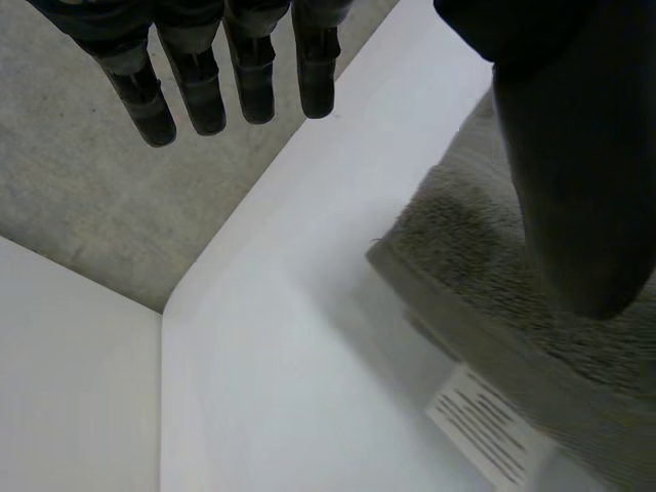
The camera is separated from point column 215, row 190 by 58.6 centimetres.
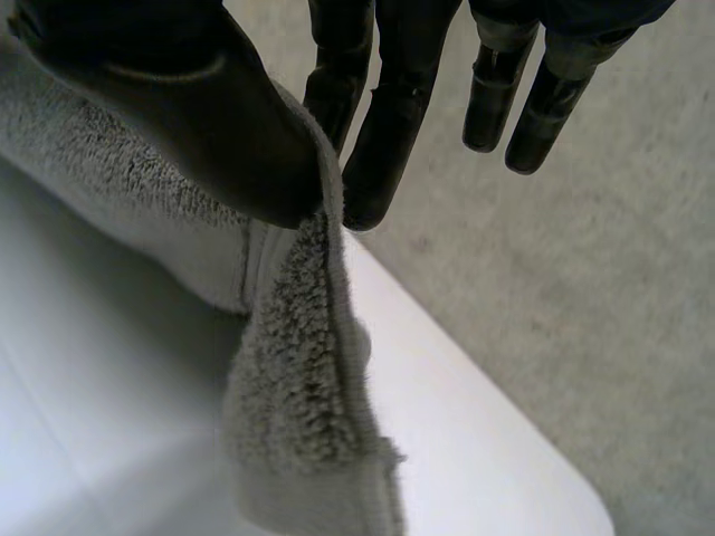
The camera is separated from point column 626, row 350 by 57.6 centimetres.
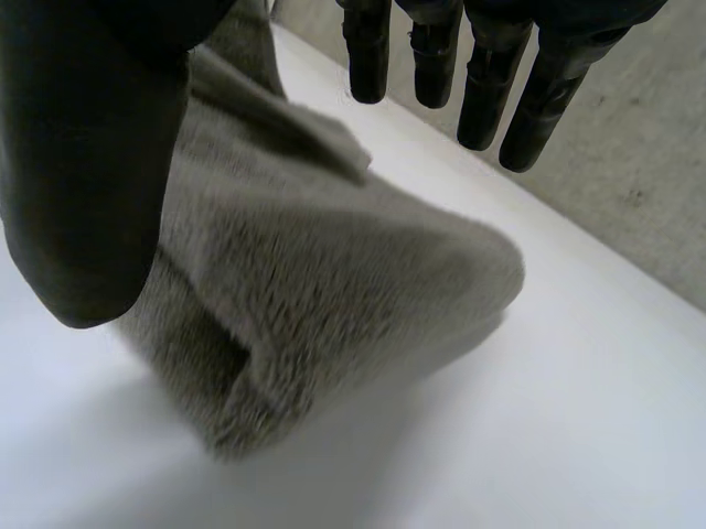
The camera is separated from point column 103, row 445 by 16.7 centimetres.
